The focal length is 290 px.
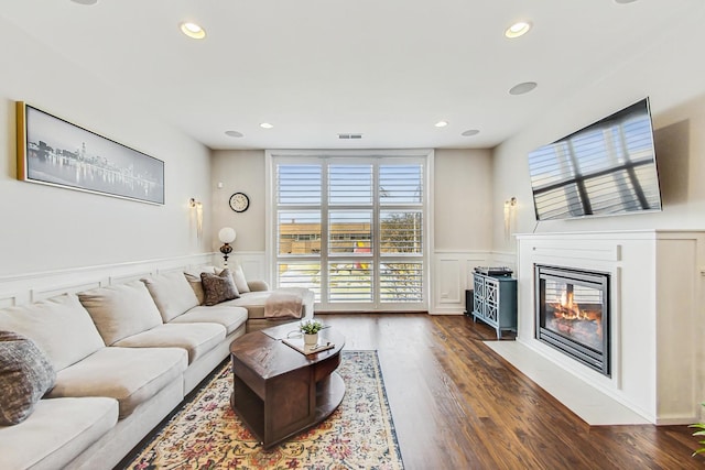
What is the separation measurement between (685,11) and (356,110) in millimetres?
2525

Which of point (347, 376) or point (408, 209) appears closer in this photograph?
point (347, 376)

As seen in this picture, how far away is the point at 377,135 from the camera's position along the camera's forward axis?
410cm

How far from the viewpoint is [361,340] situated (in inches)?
139

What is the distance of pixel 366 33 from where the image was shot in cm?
203

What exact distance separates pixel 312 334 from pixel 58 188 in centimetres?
226

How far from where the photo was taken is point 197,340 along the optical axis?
7.43 feet

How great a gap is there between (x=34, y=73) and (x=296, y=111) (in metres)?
2.05

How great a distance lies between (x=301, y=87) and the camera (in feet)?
9.00

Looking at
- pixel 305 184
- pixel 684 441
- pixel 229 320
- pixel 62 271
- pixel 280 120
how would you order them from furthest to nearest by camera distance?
pixel 305 184
pixel 280 120
pixel 229 320
pixel 62 271
pixel 684 441

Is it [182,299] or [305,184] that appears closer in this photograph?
[182,299]

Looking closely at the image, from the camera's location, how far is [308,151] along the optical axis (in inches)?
186

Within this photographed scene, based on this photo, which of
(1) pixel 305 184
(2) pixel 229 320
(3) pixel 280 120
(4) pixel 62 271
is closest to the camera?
(4) pixel 62 271

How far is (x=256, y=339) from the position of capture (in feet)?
7.60

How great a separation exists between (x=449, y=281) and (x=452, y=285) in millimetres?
79

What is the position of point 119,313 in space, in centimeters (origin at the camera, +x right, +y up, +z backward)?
(-181, -61, -225)

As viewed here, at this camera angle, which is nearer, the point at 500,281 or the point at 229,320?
the point at 229,320

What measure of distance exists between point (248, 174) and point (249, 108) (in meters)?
1.72

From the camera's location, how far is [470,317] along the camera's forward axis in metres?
4.53

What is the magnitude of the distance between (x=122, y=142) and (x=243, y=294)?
2.10 meters

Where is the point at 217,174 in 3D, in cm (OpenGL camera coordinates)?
(-221, 99, -476)

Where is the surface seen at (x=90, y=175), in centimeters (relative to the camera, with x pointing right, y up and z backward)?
(-225, 51, -250)

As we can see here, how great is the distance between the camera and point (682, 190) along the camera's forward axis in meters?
2.05
